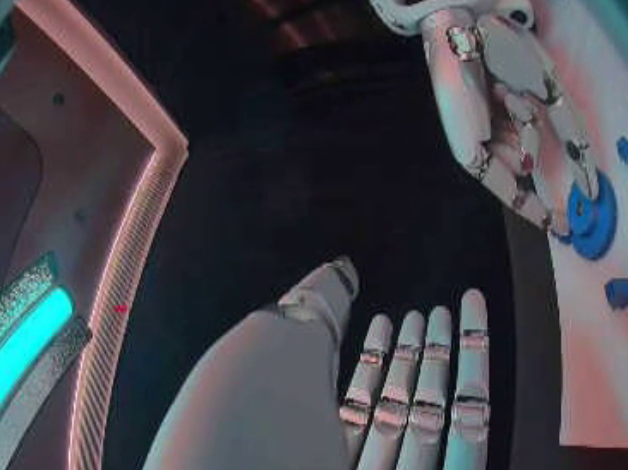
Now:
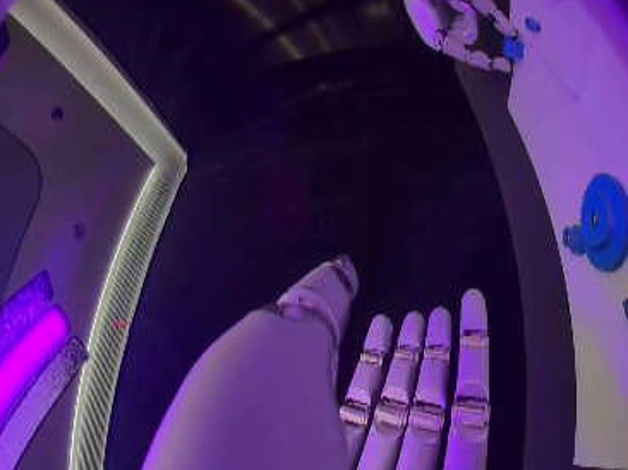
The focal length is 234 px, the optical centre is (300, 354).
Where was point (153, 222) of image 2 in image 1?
[154, 207]
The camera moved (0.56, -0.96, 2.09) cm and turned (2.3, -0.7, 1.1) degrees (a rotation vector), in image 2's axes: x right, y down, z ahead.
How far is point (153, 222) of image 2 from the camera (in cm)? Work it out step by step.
Same point in image 1: (154, 207)
Lens distortion: too large to triangulate
Depth ≈ 131.0 cm
